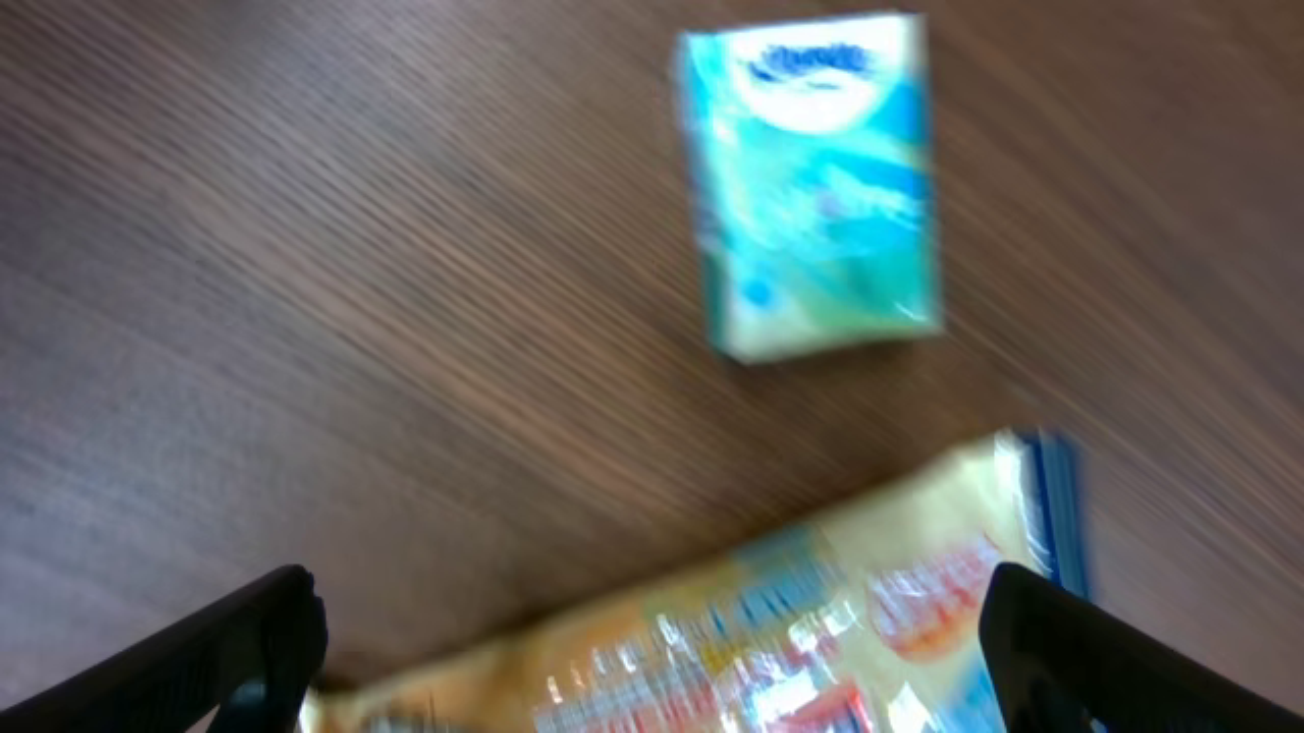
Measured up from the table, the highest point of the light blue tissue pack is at 1 inch.
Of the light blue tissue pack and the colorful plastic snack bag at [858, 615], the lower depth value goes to the light blue tissue pack.
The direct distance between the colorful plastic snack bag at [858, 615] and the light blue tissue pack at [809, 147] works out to 5 inches.
